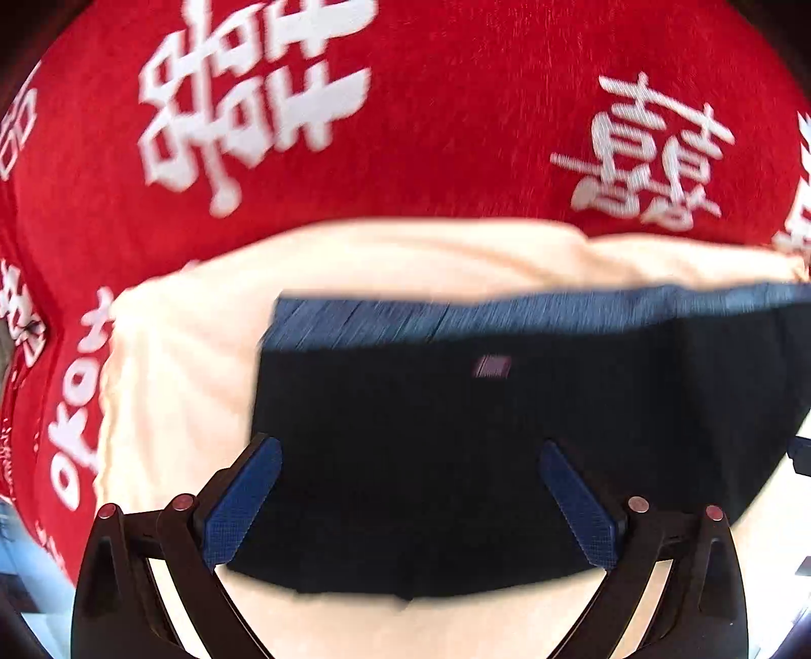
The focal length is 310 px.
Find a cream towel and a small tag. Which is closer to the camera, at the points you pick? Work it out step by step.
Cream towel: pixel (193, 355), depth ≈ 22.5 cm
Small tag: pixel (490, 366), depth ≈ 18.3 cm
Compare the depths: 18.3 < 22.5
Answer: small tag
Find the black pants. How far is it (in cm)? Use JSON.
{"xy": [456, 456], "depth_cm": 15.8}
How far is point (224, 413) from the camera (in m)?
0.202
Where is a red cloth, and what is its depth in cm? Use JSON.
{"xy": [456, 127], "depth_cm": 18.5}
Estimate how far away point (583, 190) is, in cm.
21.6
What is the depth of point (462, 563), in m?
0.133
